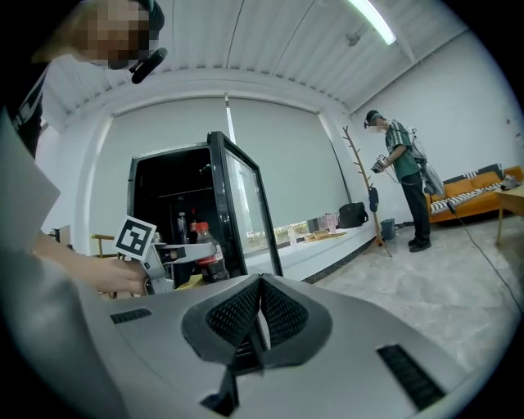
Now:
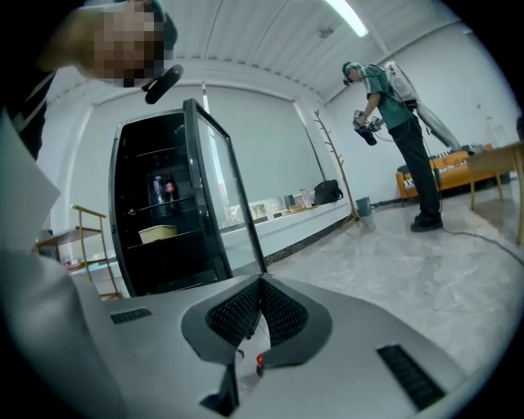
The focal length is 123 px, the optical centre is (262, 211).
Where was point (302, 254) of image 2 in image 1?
[323, 281]
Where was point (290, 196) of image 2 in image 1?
[314, 220]
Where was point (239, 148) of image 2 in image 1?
[264, 168]
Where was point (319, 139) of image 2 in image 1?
[346, 156]
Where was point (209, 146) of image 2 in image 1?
[238, 189]
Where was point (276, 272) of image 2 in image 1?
hidden
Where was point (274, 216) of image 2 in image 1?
[297, 241]
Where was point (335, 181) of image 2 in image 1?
[361, 203]
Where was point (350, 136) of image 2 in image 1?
[376, 150]
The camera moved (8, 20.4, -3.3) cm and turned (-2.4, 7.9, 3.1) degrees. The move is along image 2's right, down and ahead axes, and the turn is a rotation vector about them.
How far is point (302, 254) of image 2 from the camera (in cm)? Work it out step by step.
Same point in image 1: (323, 281)
Lens distortion: too large to triangulate
Depth: about 112.6 cm
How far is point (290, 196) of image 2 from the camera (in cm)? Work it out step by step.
Same point in image 1: (314, 220)
Lens distortion: small
With the camera's turn undone = (314, 220) rotated by (2.4, -7.9, -3.1) degrees = (295, 212)
Parallax in y = 212 - 196 = 16 px
Pixels from centre = 212 - 211 = 1 px
Depth = (focal length * move down - pixels from centre * move ahead) / parallax = (123 * 20.4 - 1 * (-3.3)) / 16 = (2509.2 - (-3.3)) / 16 = 2512.5 / 16 = 157.0 cm
